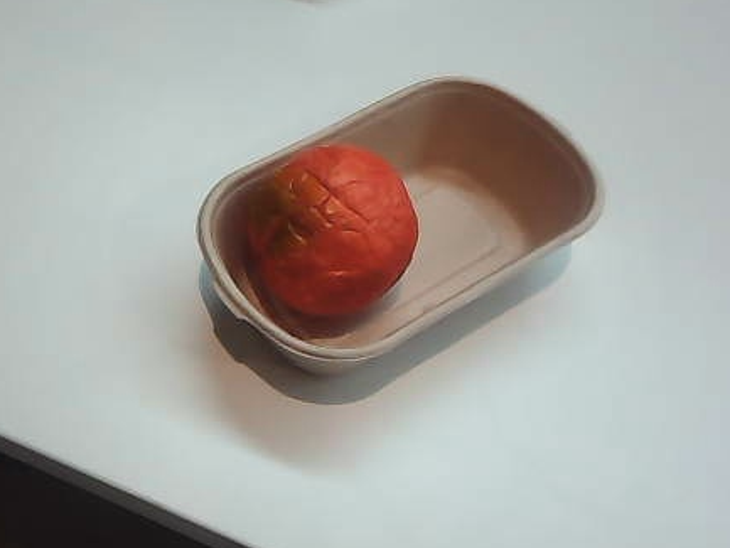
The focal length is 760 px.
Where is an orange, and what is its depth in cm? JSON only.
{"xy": [332, 230], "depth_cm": 31.0}
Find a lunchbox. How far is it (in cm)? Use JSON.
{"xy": [530, 145], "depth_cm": 38.5}
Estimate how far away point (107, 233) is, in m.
0.388
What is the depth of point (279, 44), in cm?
47.3
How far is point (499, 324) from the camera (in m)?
0.369
